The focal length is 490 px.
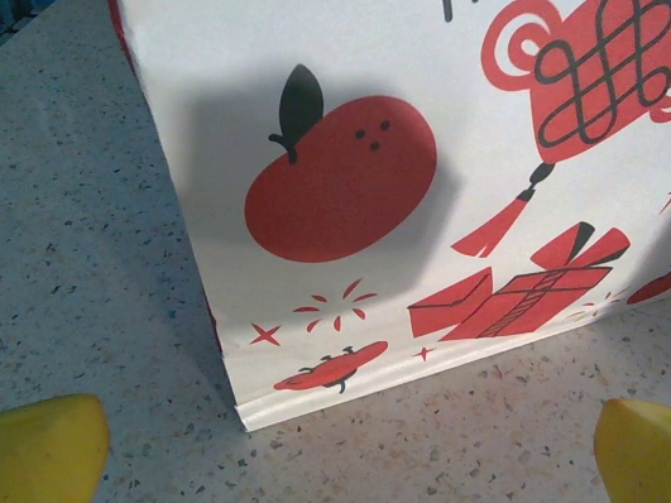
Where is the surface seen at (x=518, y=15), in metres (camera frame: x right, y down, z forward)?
(0.031, -0.040, 0.081)

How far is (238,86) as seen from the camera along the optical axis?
72 millimetres

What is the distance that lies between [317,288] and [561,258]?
0.076 m

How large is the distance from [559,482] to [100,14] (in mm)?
429

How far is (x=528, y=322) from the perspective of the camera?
176mm

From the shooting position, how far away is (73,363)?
0.184 metres

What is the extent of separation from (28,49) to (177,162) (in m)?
0.347

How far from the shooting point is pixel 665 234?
160 mm

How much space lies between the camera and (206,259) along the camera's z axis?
3.83 inches

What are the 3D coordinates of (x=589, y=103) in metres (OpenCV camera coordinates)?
(0.053, -0.031, 0.102)

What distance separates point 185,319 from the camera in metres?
0.199

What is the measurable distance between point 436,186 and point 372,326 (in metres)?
0.050

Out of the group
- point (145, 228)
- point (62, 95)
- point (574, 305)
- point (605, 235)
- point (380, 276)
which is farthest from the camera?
point (62, 95)

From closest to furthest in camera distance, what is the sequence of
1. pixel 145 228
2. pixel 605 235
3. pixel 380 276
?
pixel 380 276 → pixel 605 235 → pixel 145 228

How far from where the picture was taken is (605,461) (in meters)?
0.090

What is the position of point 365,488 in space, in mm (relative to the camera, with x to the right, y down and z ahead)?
(10, 76, 159)

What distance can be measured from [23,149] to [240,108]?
9.83 inches

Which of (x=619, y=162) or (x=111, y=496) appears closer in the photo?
(x=619, y=162)

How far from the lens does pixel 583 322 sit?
0.199m

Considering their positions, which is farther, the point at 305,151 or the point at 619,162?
the point at 619,162

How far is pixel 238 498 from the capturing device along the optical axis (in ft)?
0.511

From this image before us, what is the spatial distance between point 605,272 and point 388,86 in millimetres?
121
